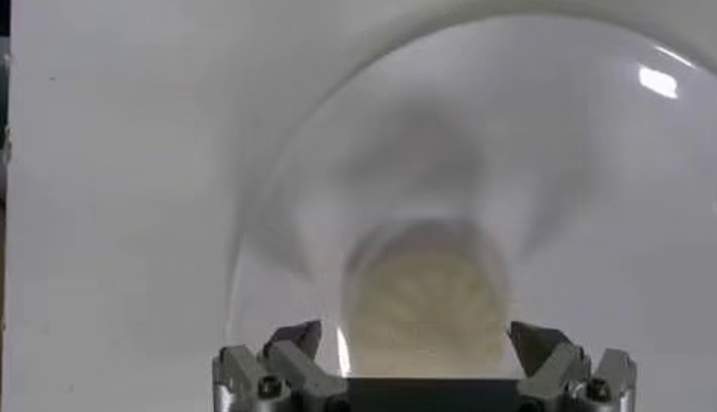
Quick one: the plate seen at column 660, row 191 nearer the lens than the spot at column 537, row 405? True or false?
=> False.
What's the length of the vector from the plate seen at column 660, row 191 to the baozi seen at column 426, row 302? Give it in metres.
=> 0.141 metres.
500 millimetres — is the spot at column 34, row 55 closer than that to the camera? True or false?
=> True.
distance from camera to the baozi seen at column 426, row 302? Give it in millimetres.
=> 262 millimetres.
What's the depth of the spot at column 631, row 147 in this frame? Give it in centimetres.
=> 25.8 centimetres.
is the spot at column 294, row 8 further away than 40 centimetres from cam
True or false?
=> False.
